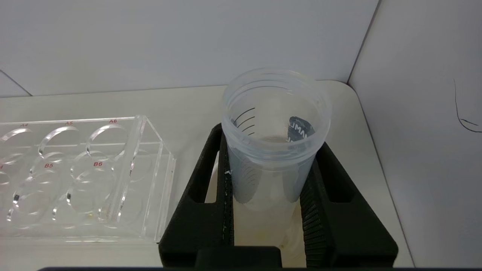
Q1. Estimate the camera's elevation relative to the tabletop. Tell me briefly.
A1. The camera is at 21.5 centimetres.

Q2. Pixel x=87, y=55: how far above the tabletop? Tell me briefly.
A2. Its height is 5.7 centimetres.

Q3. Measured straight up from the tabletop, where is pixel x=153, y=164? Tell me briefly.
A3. Its height is 2.4 centimetres.

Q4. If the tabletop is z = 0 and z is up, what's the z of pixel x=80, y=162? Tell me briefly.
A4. Its height is 6.8 centimetres.

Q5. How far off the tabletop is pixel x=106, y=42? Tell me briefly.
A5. Its height is 7.1 centimetres.

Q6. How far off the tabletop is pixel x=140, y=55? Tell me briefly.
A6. Its height is 5.2 centimetres.

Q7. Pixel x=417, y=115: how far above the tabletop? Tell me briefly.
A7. It's 7.3 centimetres up.

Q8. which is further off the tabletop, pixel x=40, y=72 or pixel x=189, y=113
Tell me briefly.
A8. It's pixel x=40, y=72.

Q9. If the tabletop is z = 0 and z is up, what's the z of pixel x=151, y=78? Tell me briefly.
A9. It's 1.9 centimetres up.

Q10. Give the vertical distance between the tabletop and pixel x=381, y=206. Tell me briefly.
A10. Its height is 0.0 centimetres.

